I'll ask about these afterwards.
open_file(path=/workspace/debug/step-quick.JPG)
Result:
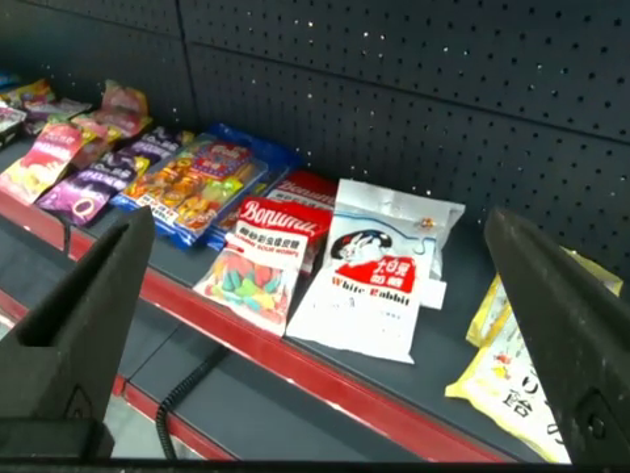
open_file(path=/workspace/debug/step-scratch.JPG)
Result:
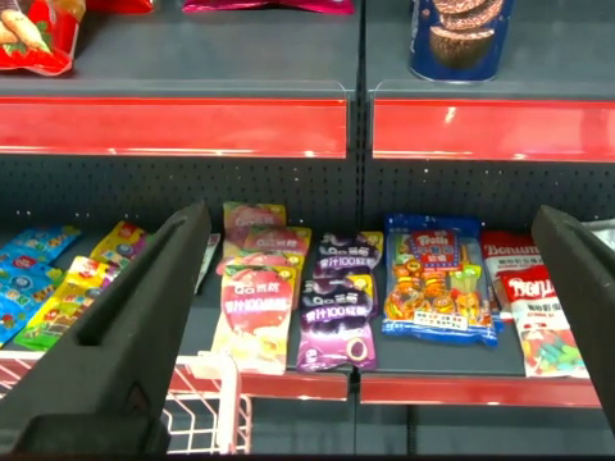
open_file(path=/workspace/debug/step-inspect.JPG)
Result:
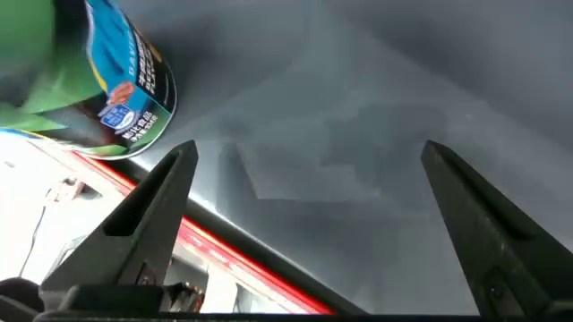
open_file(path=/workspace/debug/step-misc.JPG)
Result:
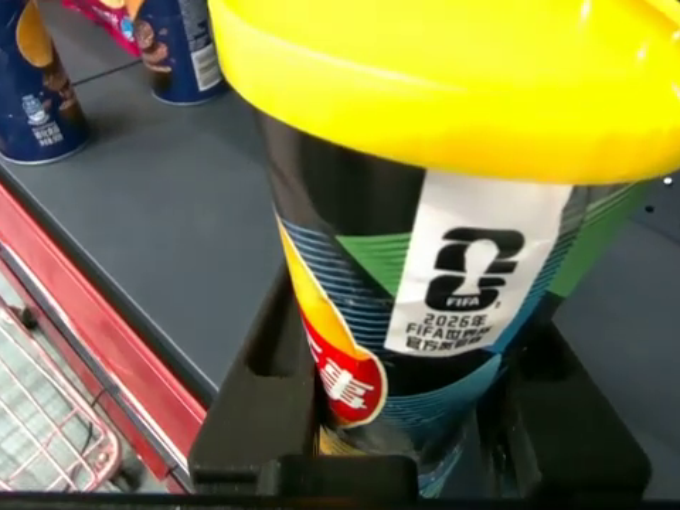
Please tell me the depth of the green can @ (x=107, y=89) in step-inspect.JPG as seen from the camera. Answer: 112 mm.
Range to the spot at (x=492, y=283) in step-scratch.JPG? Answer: 625 mm.
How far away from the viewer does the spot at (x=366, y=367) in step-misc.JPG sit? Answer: 69 mm.
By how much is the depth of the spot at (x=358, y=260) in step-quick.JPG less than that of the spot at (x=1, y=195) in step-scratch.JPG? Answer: 268 mm.
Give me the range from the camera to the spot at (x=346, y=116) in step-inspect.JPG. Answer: 169 mm.
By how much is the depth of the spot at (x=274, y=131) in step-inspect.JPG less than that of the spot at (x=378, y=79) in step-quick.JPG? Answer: 397 mm.
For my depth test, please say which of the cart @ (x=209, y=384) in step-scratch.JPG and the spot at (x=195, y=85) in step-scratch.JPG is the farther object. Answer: The cart @ (x=209, y=384) in step-scratch.JPG.
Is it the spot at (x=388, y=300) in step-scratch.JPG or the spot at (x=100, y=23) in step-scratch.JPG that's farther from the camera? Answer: The spot at (x=388, y=300) in step-scratch.JPG.
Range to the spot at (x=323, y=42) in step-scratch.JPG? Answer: 349 mm.
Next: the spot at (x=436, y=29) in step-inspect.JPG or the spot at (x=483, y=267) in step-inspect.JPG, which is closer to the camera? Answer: The spot at (x=483, y=267) in step-inspect.JPG.
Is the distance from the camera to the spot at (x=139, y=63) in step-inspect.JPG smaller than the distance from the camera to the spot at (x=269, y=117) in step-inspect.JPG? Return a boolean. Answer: True
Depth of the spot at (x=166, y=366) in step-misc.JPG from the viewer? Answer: 248 mm.
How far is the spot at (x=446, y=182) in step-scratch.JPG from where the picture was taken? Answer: 674 mm.
